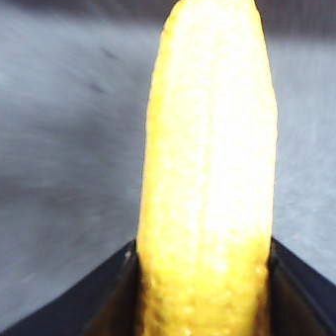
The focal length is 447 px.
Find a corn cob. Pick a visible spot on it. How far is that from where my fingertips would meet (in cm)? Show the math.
Where the fingertips would meet: pixel (201, 253), depth ≈ 13.3 cm
Corn cob: pixel (210, 193), depth ≈ 10.6 cm
Forward = object depth - fingertip depth = 10.6 - 13.3 = -2.7 cm
Right of the fingertips ≈ 0.2 cm
Down from the fingertips ≈ -2.0 cm
Straight-line distance = sqrt(forward^2 + right^2 + down^2) = sqrt((-2.7)^2 + 0.2^2 + (-2.0)^2) = 3.4 cm
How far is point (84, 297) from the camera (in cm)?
8.6
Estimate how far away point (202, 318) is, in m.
0.10
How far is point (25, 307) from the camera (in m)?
0.11
